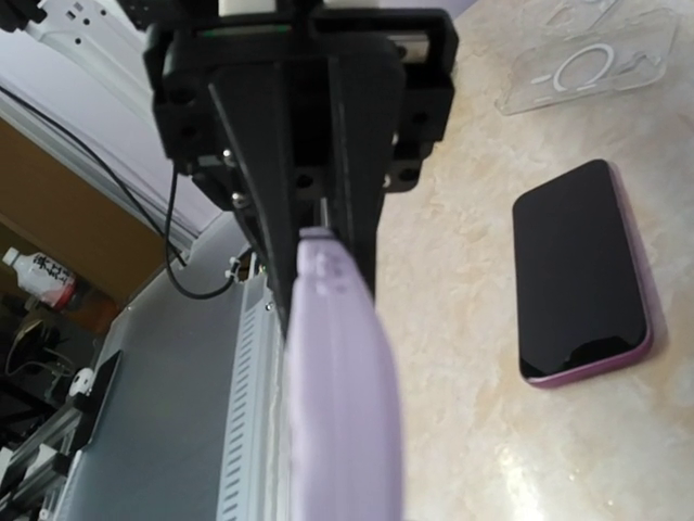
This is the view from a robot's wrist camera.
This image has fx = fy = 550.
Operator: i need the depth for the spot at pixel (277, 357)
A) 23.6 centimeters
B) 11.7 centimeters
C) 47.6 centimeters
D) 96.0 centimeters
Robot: C)
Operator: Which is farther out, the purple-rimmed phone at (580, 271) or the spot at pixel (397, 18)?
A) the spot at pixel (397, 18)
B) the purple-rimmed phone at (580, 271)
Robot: B)
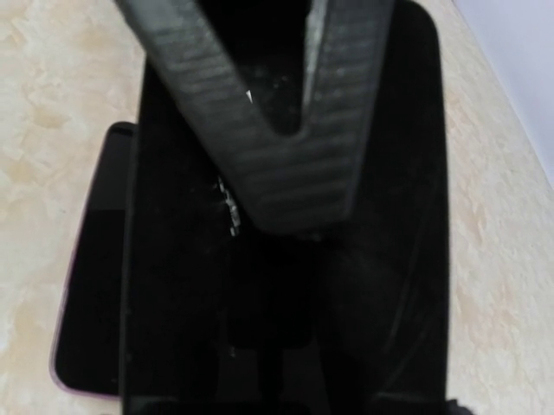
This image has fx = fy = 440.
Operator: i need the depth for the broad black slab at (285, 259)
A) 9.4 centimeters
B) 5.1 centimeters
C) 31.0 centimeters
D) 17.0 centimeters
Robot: A)
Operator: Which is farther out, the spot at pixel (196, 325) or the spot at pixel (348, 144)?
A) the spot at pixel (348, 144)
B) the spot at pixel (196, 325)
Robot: B)
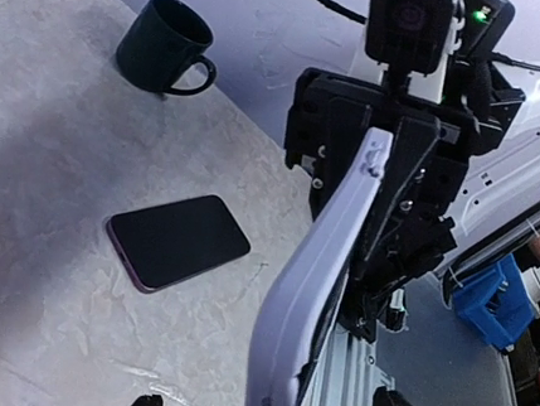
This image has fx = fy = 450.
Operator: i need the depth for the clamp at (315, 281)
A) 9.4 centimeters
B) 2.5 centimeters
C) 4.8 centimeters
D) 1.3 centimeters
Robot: A)
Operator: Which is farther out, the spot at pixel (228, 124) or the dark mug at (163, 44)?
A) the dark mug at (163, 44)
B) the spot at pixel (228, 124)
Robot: B)
